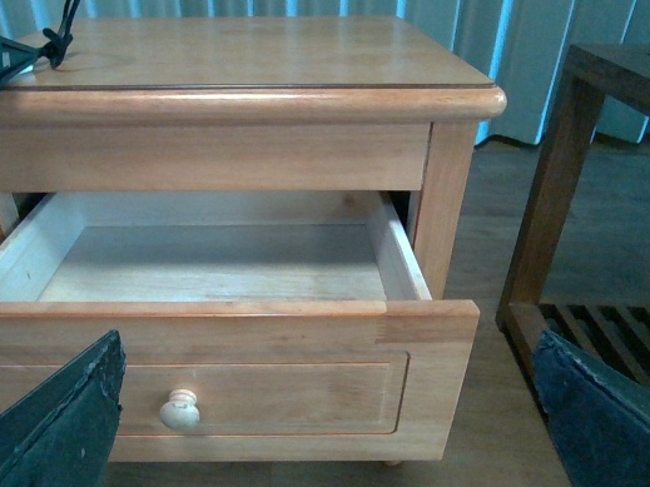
### On a round trip from its current spot to the round pale wooden knob and back, does the gripper's return leg head left in the camera view?
no

### Would a rule saying the gripper must be to the right of the round pale wooden knob, in the camera's view, be satisfied?
yes

